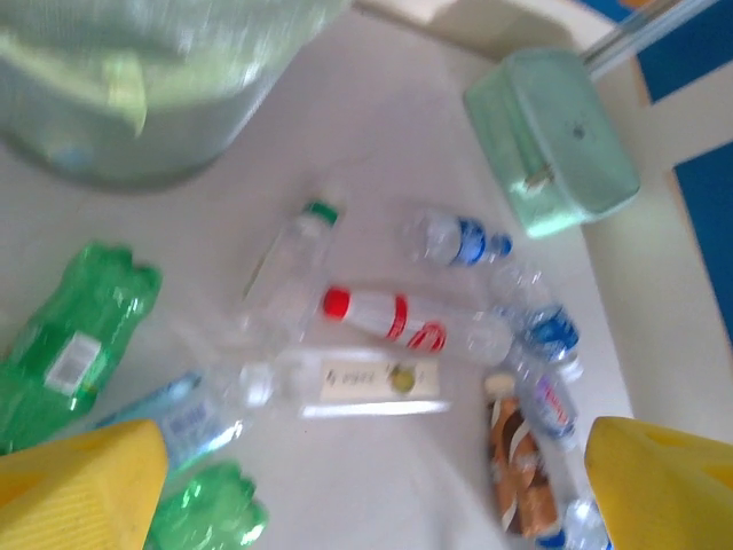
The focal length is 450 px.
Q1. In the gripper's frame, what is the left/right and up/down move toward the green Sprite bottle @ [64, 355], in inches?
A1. 7.3 in to the left and 3.5 in down

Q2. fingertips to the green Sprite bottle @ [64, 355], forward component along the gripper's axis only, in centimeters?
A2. 15.2 cm

